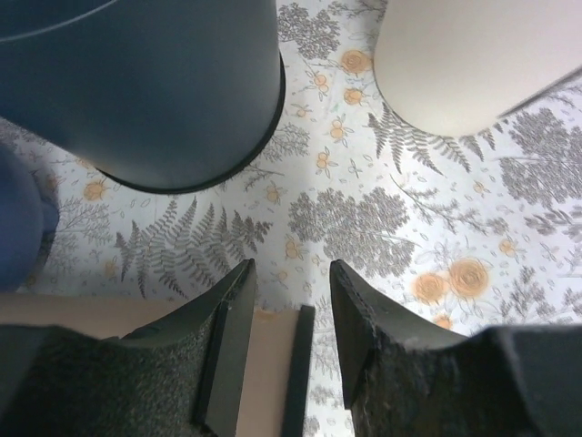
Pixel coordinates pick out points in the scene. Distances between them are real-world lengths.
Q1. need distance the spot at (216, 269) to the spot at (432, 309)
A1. About 21.8 cm, straight-line.

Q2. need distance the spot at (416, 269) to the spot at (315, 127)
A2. About 17.9 cm, straight-line.

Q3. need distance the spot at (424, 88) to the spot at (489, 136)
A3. About 11.6 cm, straight-line.

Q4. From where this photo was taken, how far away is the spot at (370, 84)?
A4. The camera is 37.9 cm from the spot at (370, 84).

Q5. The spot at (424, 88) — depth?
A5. That's 31.0 cm.

